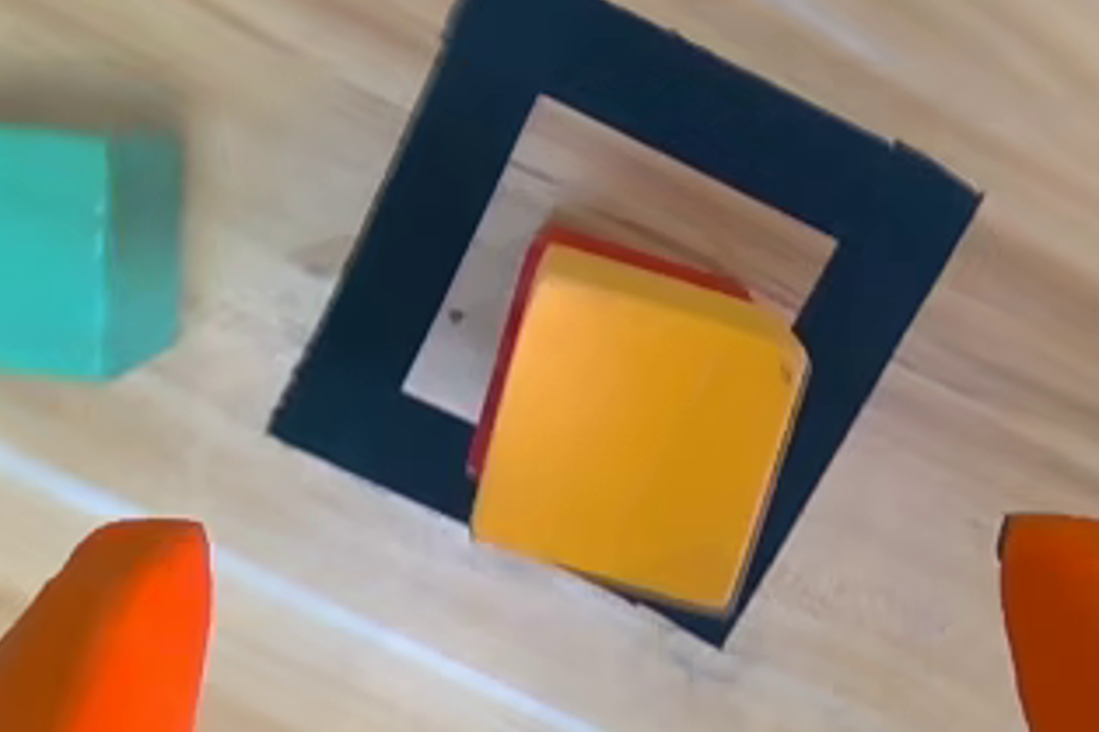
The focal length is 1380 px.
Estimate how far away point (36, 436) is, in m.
0.276
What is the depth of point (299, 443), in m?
0.274
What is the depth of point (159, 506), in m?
0.279
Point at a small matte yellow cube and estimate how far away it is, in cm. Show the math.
Location: (649, 397)
Endpoints: (504, 388), (775, 471)
Size in the image = √((775 - 504)² + (471 - 388)²) = 283 px
Real size ≈ 3.9 cm
Distance = focal length · real size / size in the image = 1380 · 3.9 / 283 = 19.0 cm
